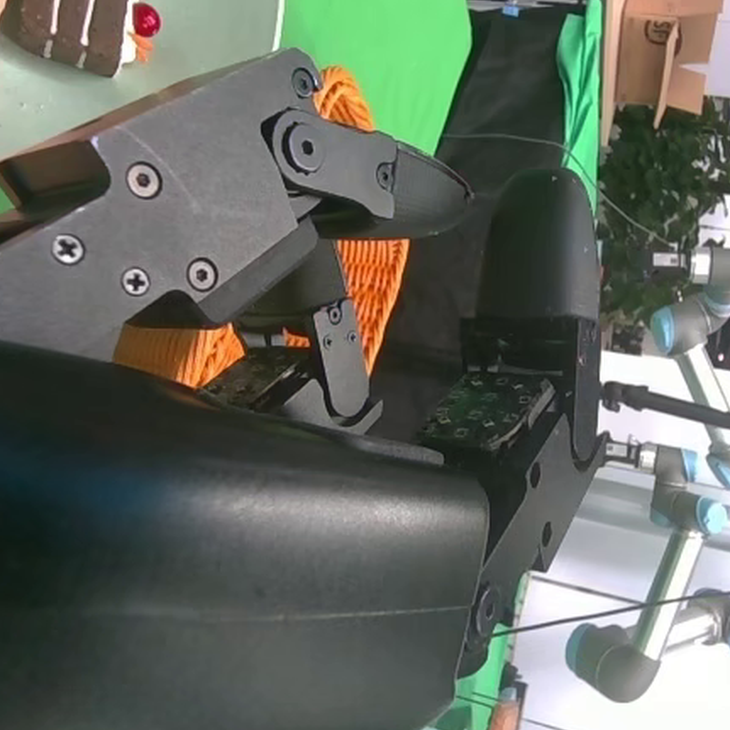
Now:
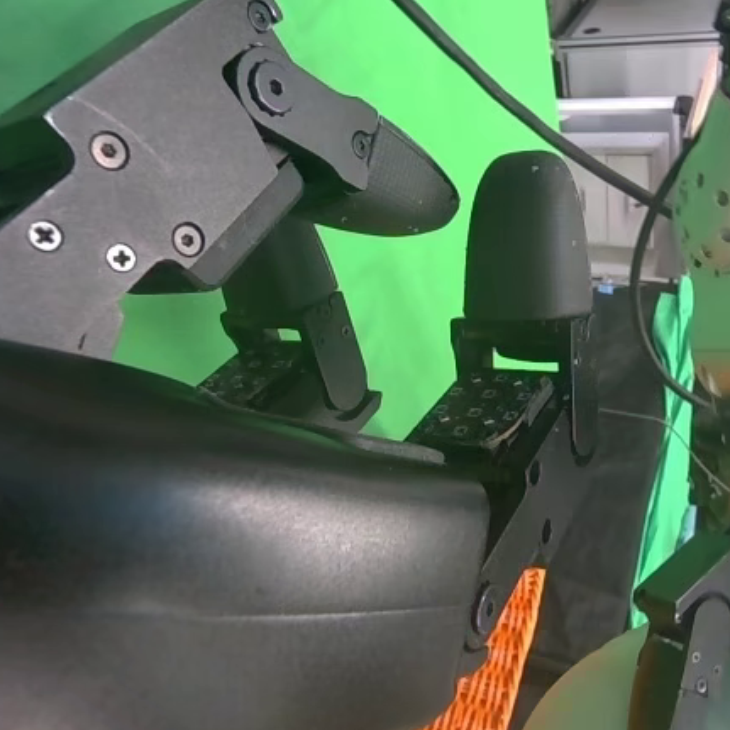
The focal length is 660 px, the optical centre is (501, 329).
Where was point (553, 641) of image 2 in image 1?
[451, 343]
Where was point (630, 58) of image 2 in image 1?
out of view
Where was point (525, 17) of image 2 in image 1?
out of view
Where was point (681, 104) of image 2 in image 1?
out of view
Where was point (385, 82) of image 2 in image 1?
out of view
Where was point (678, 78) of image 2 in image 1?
out of view
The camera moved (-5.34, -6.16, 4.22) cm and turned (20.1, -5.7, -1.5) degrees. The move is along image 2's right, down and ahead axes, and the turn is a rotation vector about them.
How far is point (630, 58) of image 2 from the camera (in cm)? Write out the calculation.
In image 1: out of view, so can't triangulate
Depth ≈ 229.8 cm
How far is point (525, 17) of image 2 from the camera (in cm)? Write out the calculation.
In image 1: out of view, so can't triangulate
Depth ≈ 59.6 cm
